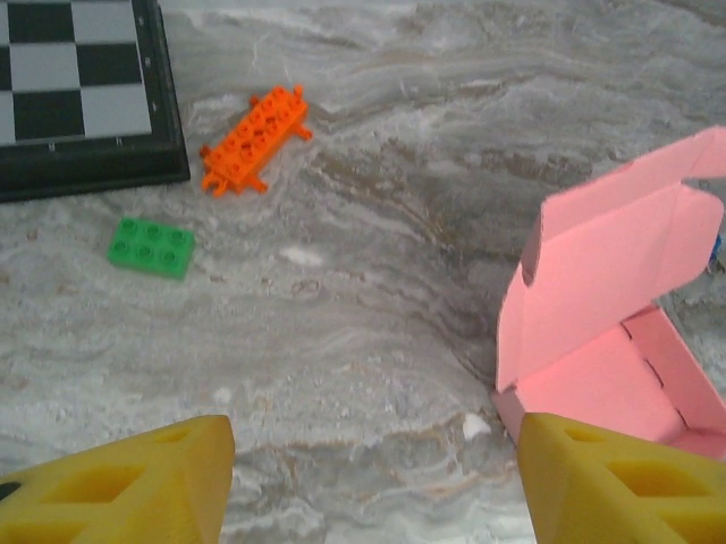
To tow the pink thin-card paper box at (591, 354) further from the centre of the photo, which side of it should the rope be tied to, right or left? Right
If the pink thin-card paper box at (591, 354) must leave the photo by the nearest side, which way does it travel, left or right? Right
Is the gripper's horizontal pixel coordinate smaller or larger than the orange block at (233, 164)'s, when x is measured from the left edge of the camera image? Larger
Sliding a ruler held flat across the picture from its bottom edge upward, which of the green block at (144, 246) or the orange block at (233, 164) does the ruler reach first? The green block
